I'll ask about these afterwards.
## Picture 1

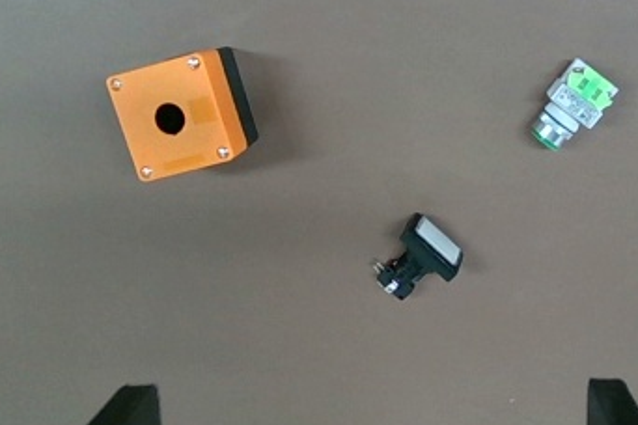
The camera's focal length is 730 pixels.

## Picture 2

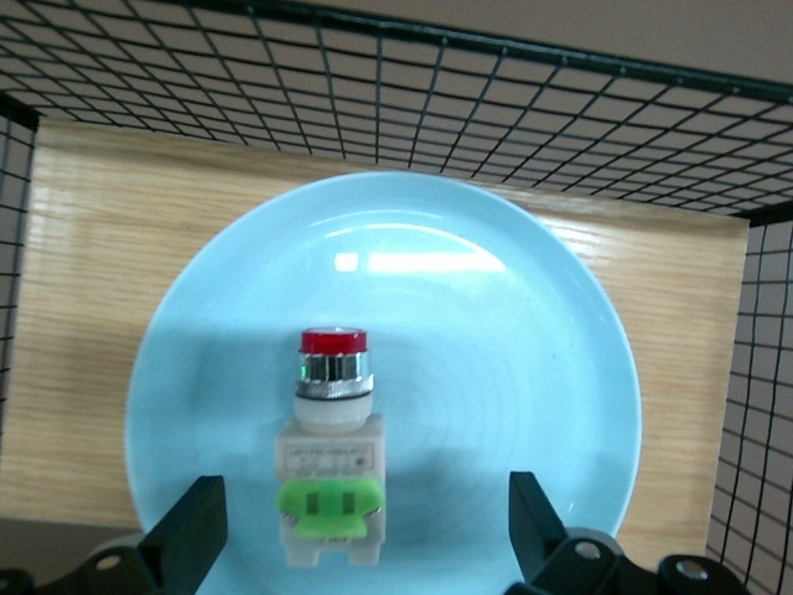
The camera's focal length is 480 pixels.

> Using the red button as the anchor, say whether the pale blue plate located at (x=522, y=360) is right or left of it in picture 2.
Right
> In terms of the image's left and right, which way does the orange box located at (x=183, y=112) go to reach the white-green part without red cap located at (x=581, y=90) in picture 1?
Right
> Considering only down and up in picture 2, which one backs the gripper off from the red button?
Down
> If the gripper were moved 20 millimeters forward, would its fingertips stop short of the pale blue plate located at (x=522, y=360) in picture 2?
Yep
